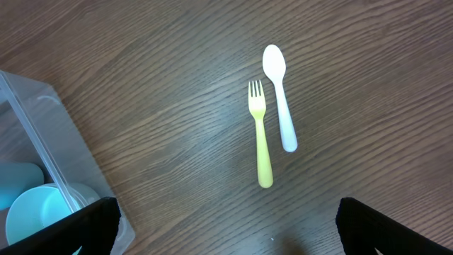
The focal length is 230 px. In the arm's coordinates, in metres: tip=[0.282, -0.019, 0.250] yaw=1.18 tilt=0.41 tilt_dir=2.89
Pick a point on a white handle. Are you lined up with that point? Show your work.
White handle: at (287, 127)
Going straight down, the gripper lands at: (236, 145)
Error right in the image ≈ 0.076 m
Error up in the image ≈ 0.028 m
Image right, in the arm's axes = (cos(yaw), sin(yaw)) = (cos(1.18), sin(1.18)) = (0.381, 0.925)
Image up, in the arm's axes = (-sin(yaw), cos(yaw)) = (-0.925, 0.381)
Move = error right × image right + error up × image up = 0.076 × (0.381, 0.925) + 0.028 × (-0.925, 0.381) = (0.003, 0.081) m
Target = tip + move = (0.282, -0.019) + (0.003, 0.081) = (0.285, 0.062) m
Distance to move = √(0.003² + 0.081²) = 0.081 m
Lined up (within 0.02 m)? 0.081 ≥ 0.02, so no
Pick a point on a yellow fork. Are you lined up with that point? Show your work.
Yellow fork: at (257, 101)
Going straight down, the gripper lands at: (236, 145)
Error right in the image ≈ 0.033 m
Error up in the image ≈ 0.068 m
Image right, in the arm's axes = (cos(yaw), sin(yaw)) = (cos(1.18), sin(1.18)) = (0.381, 0.925)
Image up, in the arm's axes = (-sin(yaw), cos(yaw)) = (-0.925, 0.381)
Move = error right × image right + error up × image up = 0.033 × (0.381, 0.925) + 0.068 × (-0.925, 0.381) = (-0.050, 0.056) m
Target = tip + move = (0.282, -0.019) + (-0.050, 0.056) = (0.232, 0.037) m
Distance to move = √((-0.050)² + 0.056²) = 0.075 m
Lined up (within 0.02 m)? 0.075 ≥ 0.02, so no
